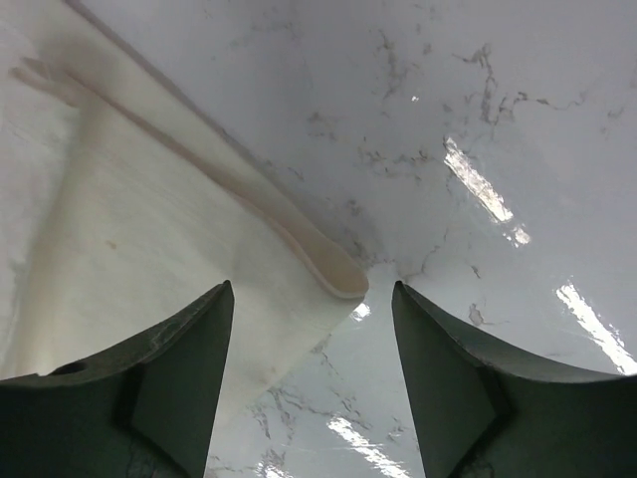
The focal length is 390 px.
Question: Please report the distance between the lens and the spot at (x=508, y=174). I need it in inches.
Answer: Roughly 5.3 in.

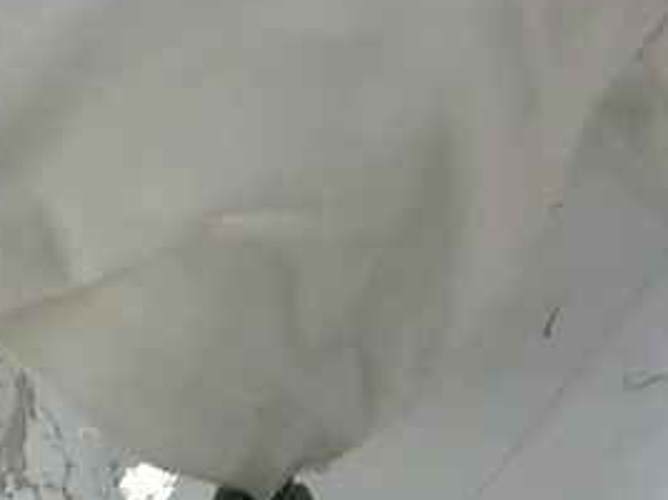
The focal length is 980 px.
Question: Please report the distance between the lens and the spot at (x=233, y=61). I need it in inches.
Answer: Roughly 5.7 in.

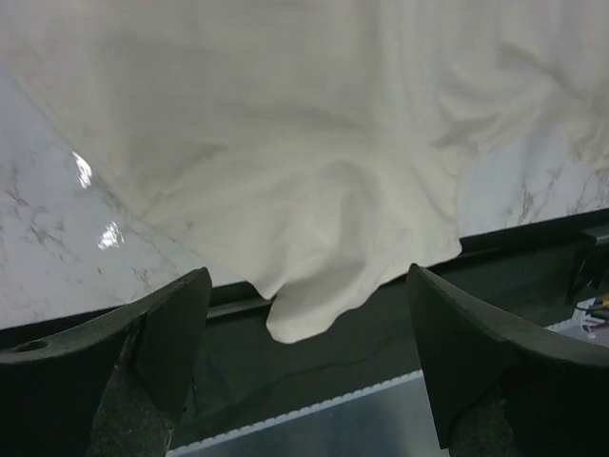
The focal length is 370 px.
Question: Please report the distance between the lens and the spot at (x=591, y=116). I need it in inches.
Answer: Roughly 12.6 in.

